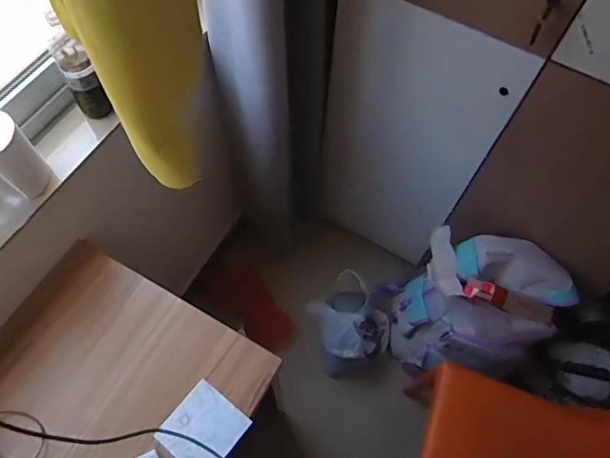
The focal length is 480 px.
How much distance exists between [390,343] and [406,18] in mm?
1068

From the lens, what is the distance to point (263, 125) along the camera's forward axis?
3.631 ft

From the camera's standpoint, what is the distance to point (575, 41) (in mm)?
820

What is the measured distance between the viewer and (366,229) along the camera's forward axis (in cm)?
161.6

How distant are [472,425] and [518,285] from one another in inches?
15.15

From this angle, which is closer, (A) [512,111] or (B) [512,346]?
(A) [512,111]

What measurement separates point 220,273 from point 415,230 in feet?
2.149

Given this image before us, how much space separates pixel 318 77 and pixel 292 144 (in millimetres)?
250

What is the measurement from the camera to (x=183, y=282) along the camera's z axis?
152.8 cm

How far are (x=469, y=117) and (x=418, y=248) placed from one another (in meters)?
0.554

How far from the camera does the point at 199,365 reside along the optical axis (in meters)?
0.878

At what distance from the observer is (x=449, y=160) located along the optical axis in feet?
3.840

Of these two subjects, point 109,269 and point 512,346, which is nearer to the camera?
point 109,269

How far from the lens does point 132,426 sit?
828mm

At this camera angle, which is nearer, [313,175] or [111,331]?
[111,331]

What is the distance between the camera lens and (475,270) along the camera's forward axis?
4.268 ft

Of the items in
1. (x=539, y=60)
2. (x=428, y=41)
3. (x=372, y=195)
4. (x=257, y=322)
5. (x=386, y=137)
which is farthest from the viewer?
(x=257, y=322)

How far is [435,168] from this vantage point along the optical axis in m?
1.224

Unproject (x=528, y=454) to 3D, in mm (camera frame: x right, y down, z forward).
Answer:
(549, 553, 1183)

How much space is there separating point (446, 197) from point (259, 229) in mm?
629

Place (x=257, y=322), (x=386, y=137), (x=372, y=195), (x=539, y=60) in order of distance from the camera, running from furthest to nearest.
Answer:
(x=257, y=322) → (x=372, y=195) → (x=386, y=137) → (x=539, y=60)

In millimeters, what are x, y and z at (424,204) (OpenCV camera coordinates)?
(330, -67, 1333)

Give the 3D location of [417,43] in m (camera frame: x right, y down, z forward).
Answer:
(0.232, -0.383, 0.997)
